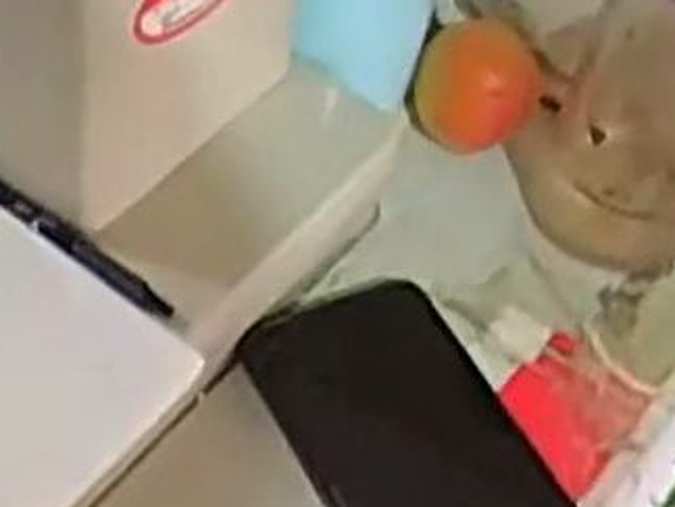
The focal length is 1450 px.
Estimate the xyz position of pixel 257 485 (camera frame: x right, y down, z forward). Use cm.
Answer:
(-2.9, 8.1, 51.3)

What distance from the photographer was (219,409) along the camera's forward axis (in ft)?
1.721

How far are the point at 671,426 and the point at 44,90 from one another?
26.5 centimetres

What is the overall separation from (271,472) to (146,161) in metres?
0.119

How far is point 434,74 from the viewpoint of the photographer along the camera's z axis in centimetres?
63.9

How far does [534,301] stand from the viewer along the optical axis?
596mm

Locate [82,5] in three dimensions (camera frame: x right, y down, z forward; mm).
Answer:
(-78, -76, 437)

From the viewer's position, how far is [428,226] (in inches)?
24.12

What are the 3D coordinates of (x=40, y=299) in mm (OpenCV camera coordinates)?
(-101, 16, 487)

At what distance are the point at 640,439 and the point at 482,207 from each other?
124mm

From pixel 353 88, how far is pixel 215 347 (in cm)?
14.7

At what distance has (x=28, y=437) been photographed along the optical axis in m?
0.455

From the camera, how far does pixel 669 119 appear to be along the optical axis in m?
0.571

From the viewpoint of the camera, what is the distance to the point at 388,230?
24.06 inches

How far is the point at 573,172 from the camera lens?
595mm

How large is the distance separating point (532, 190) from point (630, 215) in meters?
0.047

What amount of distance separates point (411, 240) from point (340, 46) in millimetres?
85

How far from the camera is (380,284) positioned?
0.585 m
